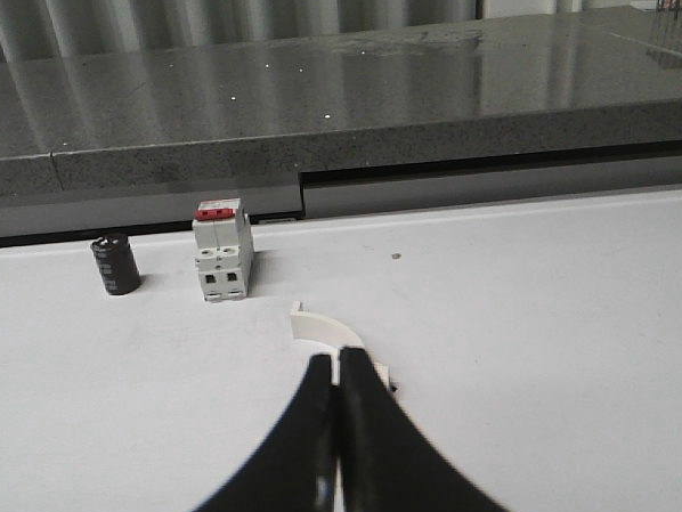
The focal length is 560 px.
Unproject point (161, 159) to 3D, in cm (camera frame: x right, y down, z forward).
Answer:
(-17.0, -9.2, 52.9)

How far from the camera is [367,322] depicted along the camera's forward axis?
427 mm

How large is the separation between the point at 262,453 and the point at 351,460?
0.057ft

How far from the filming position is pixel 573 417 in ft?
1.094

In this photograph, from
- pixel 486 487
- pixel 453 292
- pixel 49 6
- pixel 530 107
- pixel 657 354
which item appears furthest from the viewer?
pixel 49 6

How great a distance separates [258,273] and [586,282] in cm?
27.2

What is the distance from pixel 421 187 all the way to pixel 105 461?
37.6 cm

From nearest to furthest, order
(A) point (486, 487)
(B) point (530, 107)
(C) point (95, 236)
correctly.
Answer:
(A) point (486, 487)
(B) point (530, 107)
(C) point (95, 236)

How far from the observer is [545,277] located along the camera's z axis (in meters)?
0.460

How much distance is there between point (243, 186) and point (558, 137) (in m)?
0.308

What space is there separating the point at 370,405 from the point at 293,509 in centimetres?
2.8

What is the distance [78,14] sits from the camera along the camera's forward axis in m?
1.054

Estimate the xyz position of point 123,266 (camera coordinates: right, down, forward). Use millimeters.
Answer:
(-183, 9, 474)

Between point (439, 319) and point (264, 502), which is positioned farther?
point (439, 319)

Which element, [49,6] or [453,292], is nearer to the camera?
[453,292]

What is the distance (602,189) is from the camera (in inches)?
23.03

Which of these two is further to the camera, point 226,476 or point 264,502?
point 226,476

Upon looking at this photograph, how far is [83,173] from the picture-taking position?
1.743ft

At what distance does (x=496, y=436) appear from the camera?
0.326 meters

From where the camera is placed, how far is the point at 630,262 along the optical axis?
469 millimetres

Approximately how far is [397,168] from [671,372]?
30.7cm

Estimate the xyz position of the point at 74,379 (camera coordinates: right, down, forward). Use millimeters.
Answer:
(-186, 86, 395)

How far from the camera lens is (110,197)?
0.559 m
